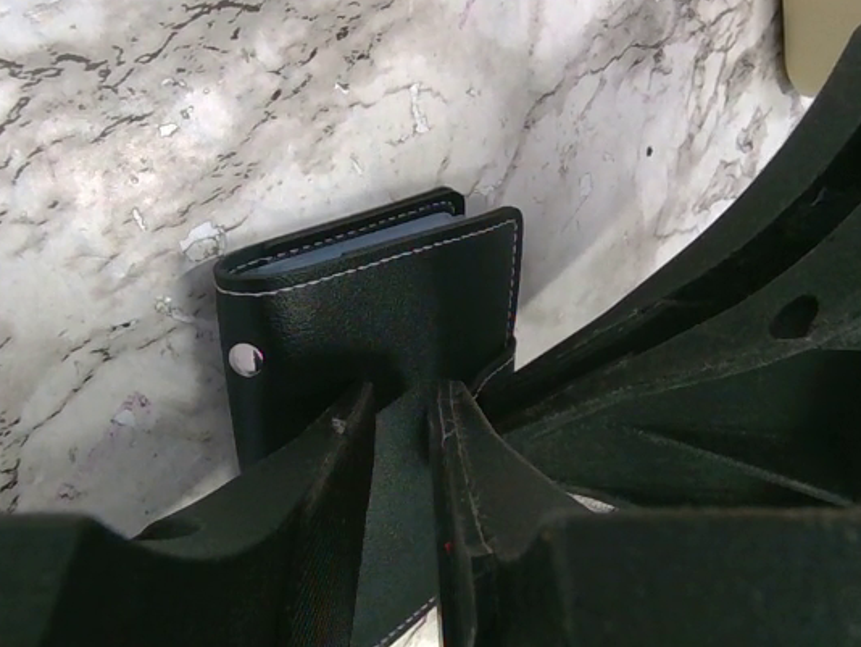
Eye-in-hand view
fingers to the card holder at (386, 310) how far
0.018 m
